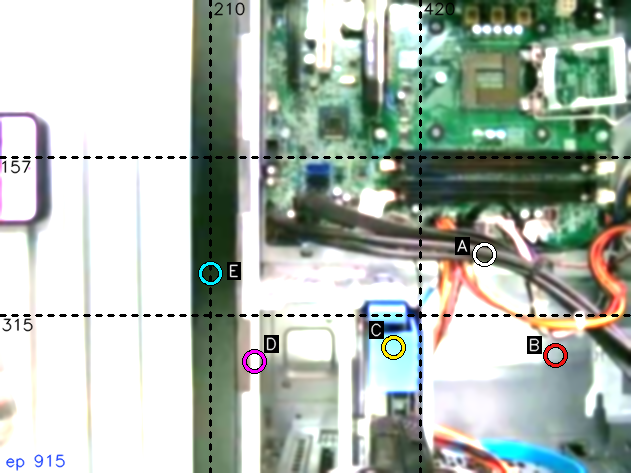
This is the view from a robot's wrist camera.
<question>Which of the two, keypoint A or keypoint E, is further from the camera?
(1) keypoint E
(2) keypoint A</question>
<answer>2</answer>
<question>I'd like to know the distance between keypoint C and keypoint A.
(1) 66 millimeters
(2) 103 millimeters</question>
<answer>2</answer>
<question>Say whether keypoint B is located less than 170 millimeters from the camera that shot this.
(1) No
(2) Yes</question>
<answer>1</answer>
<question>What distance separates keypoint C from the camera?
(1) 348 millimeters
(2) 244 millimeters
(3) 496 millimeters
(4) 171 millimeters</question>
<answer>2</answer>
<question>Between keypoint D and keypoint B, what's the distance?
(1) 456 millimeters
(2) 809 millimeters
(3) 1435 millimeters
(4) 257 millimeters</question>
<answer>4</answer>
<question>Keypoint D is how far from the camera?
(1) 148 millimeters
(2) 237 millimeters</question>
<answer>2</answer>
